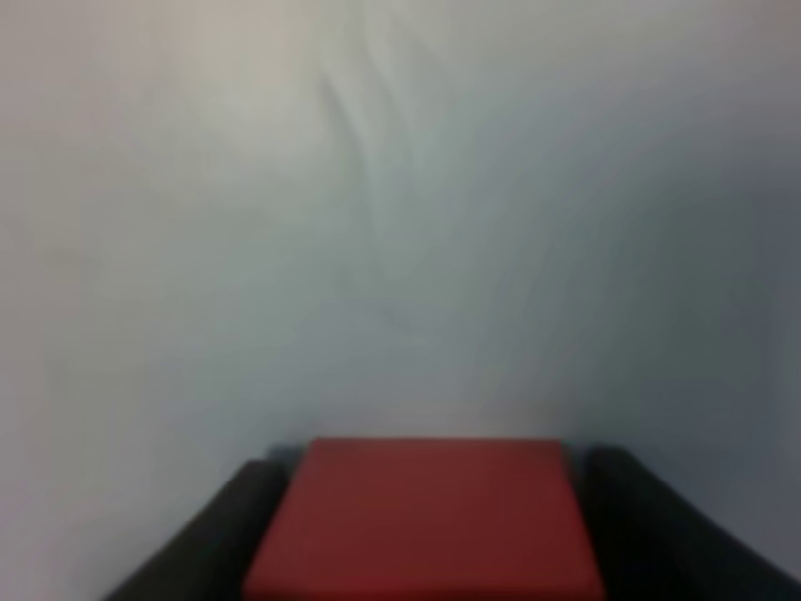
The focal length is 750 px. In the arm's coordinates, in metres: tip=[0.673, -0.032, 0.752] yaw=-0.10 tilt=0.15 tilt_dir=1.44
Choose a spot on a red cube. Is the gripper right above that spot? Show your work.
Red cube: at (426, 507)
Spot straight below the gripper: (427, 498)
Offset right in the image ≈ -0.002 m
Offset up in the image ≈ 0.006 m
Image right, in the arm's axes = (cos(yaw), sin(yaw)) = (cos(-0.10), sin(-0.10)) = (0.995, -0.100)
Image up, in the arm's axes = (-sin(yaw), cos(yaw)) = (0.100, 0.995)
Move = offset right × image right + offset up × image up = -0.002 × (0.995, -0.100) + 0.006 × (0.100, 0.995) = (-0.001, 0.006) m
New position = tip + move = (0.673, -0.032) + (-0.001, 0.006) = (0.672, -0.026) m
Length of the move = √((-0.001)² + 0.006²) = 0.006 m
Lined up (within 0.02 m)? 0.006 < 0.02, so yes
